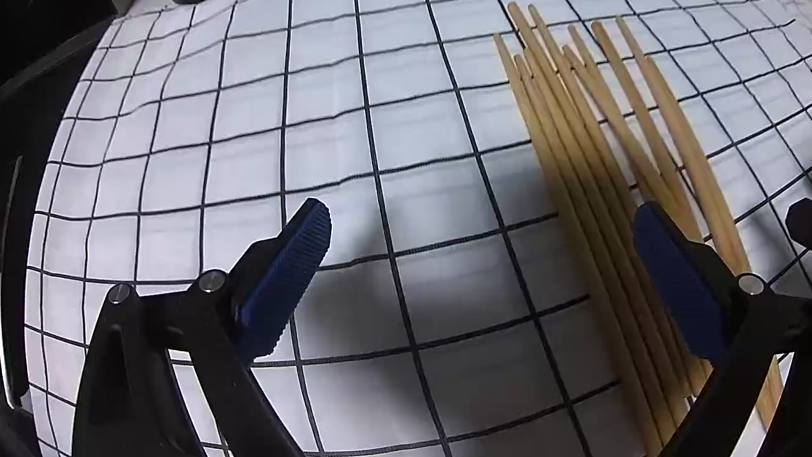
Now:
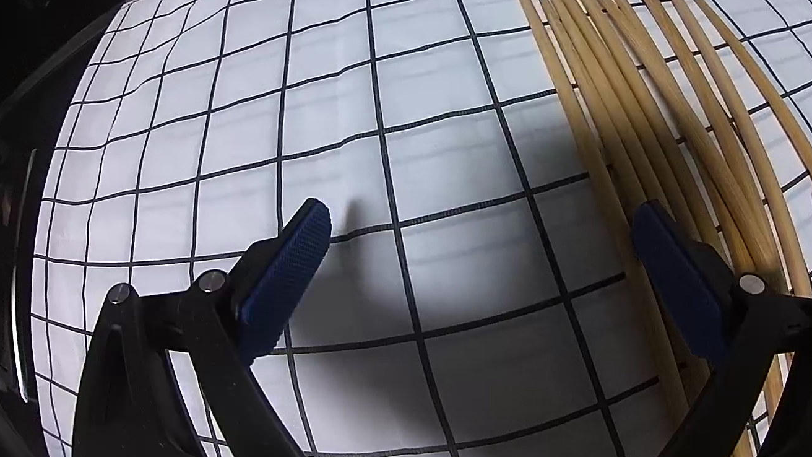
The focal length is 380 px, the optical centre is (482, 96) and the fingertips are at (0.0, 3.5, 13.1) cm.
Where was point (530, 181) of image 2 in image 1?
[504, 220]
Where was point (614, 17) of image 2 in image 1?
[580, 75]
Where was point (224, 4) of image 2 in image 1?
[221, 36]
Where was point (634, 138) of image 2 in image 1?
[594, 185]
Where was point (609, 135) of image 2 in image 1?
[574, 182]
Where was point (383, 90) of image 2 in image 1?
[377, 135]
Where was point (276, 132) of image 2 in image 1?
[278, 168]
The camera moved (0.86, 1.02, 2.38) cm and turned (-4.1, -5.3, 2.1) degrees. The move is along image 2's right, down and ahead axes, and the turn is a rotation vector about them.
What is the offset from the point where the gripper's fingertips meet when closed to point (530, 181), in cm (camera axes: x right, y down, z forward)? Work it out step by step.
Match in image 1: (504, 220)
Lens distortion: small
Without the rotation = (504, 220) rotated by (4.1, 5.3, -2.1) degrees = (543, 190)
Parallax in x = 543 - 530 = 13 px
Pixels from centre = 543 - 482 = 61 px
Depth = (focal length * move right - pixels from centre * move ahead) / parallax = (380 * 0.86 - 61 * 2.38) / 13 = (326.8 - 145.18) / 13 = 181.62 / 13 = 14.0 cm
Right of the camera = (x - centre x) * depth / focal length = (530 - 482) * 14.0 / 380 = 1.8 cm
Down from the camera = (y - centre y) * depth / focal length = (181 - 96) * 14.0 / 380 = 3.1 cm
From the fingertips = (right, down, depth) - fingertips = (1.8, 3.1, 14.0) - (0.0, 3.5, 13.1) = (1.8, -0.4, 0.9) cm
Would the fingertips close on that exact spot? maybe
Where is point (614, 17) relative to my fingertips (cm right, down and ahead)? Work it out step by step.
Match in image 1: (580, 75)
Lens distortion: too large to triangulate
Estimated depth: about 17.7 cm
Right of the camera: about 6.5 cm
Down from the camera: about -3.9 cm
From the fingertips = (right, down, depth) - fingertips = (6.5, -3.9, 17.7) - (0.0, 3.5, 13.1) = (6.5, -7.4, 4.6) cm
Would the fingertips close on that exact spot? no
